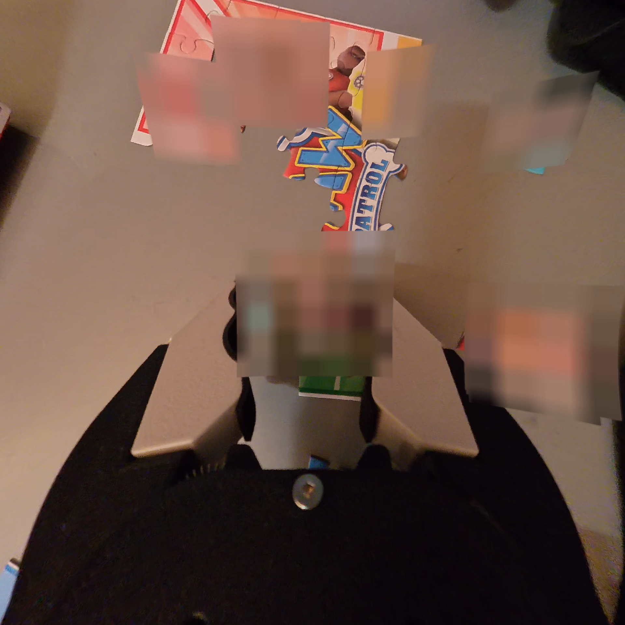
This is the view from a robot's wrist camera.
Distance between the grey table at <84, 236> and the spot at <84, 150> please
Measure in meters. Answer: Straight line: 0.056 meters.
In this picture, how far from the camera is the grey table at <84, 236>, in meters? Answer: That's 0.161 meters.
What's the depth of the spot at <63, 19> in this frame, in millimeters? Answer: The depth is 175 millimeters.
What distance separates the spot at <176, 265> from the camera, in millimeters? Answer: Estimated at 160 millimeters.
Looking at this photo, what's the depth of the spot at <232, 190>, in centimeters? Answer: 16.5 centimeters or so.
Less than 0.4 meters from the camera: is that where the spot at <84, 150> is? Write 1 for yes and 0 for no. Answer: 1
